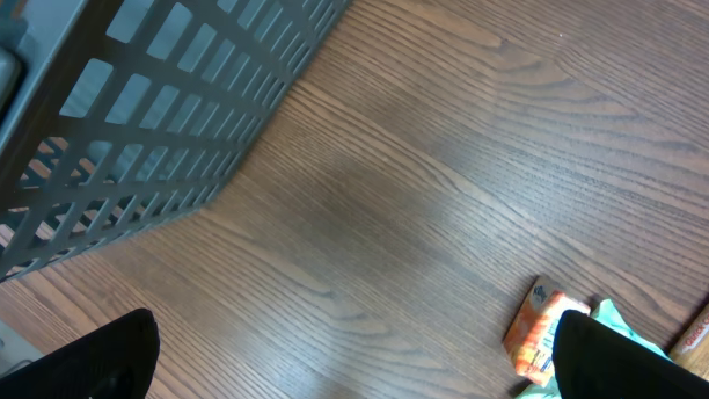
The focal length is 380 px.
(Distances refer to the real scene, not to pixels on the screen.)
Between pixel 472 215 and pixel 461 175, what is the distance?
0.04 meters

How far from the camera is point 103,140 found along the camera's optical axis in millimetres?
171

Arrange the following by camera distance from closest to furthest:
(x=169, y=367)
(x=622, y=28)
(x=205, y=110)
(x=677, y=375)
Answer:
1. (x=677, y=375)
2. (x=205, y=110)
3. (x=622, y=28)
4. (x=169, y=367)

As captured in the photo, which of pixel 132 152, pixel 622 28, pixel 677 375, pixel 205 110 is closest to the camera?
pixel 677 375

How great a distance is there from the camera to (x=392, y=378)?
0.37 metres

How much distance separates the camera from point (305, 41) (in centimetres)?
31.7

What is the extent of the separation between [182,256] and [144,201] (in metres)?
0.16

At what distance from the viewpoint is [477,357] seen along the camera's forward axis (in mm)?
355

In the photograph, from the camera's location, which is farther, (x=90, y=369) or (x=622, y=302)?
(x=622, y=302)

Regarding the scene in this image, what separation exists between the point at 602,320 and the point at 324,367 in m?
0.26

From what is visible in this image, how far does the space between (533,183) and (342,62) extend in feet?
0.69

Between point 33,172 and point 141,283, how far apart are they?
28.7 cm

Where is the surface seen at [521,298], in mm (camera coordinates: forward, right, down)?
(346, 154, 91)

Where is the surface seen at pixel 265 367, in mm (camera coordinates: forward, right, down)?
(390, -92, 174)

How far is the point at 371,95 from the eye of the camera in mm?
360

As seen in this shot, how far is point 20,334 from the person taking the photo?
0.44 metres

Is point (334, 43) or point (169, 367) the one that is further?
point (169, 367)

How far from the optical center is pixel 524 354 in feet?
0.99

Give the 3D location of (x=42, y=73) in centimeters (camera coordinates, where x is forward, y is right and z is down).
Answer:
(12.3, -10.4, -4.2)

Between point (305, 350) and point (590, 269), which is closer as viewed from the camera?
point (590, 269)

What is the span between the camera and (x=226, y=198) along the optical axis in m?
0.39

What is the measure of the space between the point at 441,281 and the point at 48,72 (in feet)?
1.05

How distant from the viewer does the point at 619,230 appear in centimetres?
33.1
